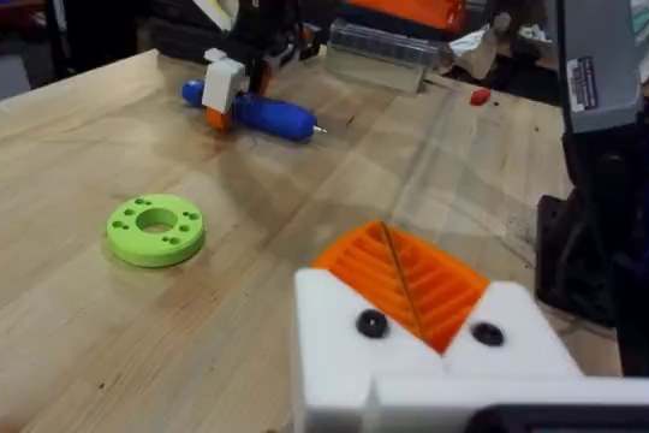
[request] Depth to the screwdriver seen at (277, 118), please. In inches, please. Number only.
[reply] 23.3
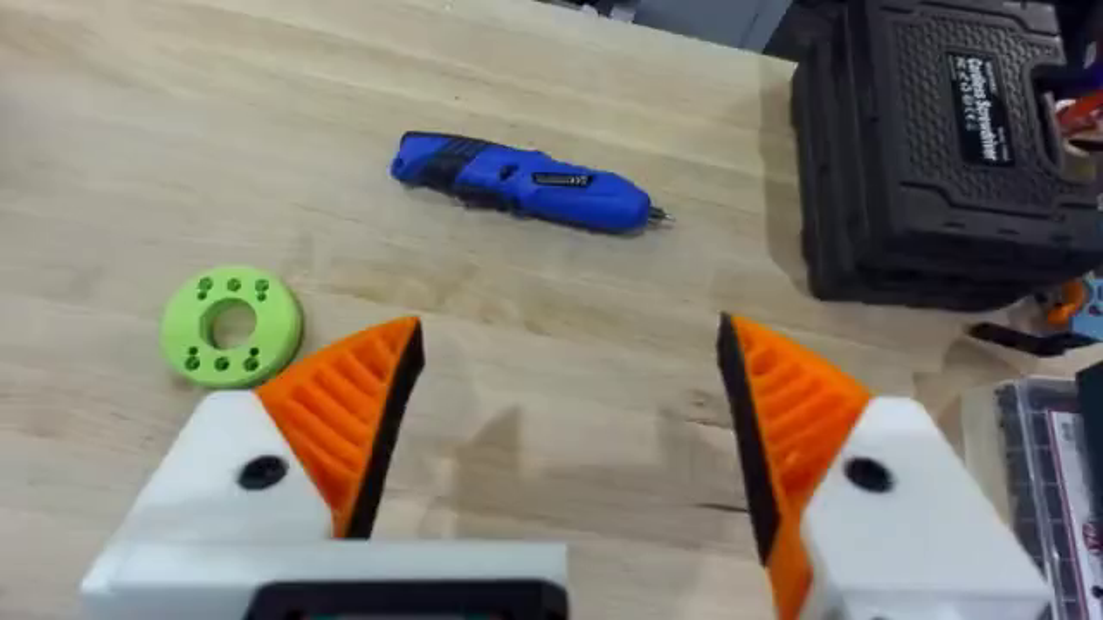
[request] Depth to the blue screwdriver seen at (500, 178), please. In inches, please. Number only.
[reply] 19.2
